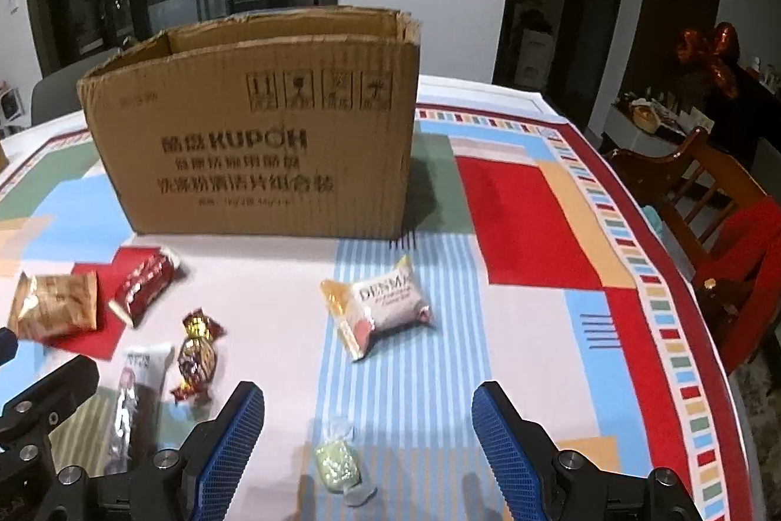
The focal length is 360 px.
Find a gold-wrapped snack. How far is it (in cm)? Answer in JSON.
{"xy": [390, 299], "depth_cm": 20.2}
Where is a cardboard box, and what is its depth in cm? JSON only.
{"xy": [275, 122], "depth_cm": 19.3}
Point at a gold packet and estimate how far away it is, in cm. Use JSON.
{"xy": [60, 305], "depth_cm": 18.9}
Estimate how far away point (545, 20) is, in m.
2.404
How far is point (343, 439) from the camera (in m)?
0.172
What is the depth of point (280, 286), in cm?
23.9
